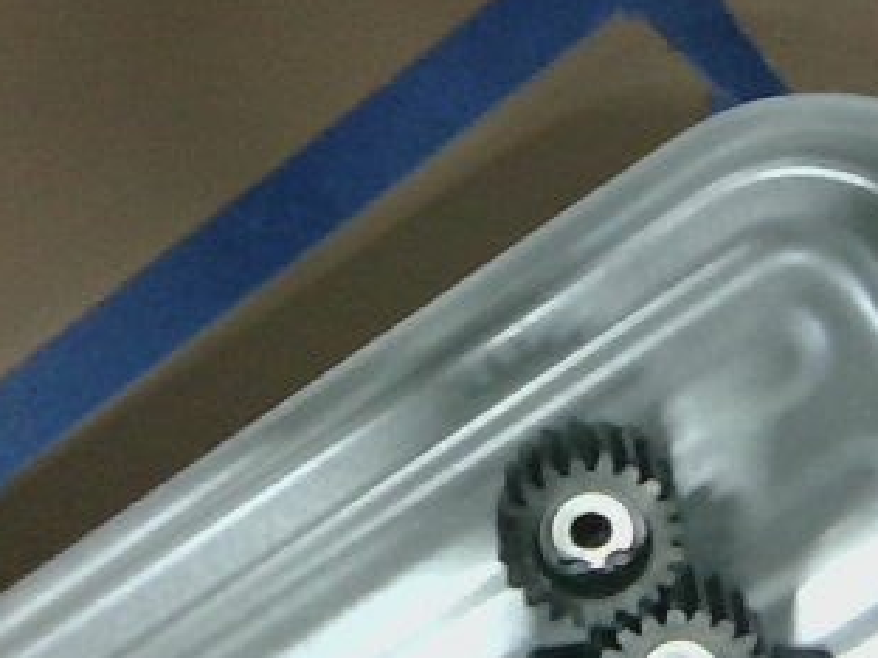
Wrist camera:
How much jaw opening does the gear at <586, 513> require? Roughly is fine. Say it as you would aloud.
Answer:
Two centimetres
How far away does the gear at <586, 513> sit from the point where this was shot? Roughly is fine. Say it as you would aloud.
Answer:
Fifteen centimetres
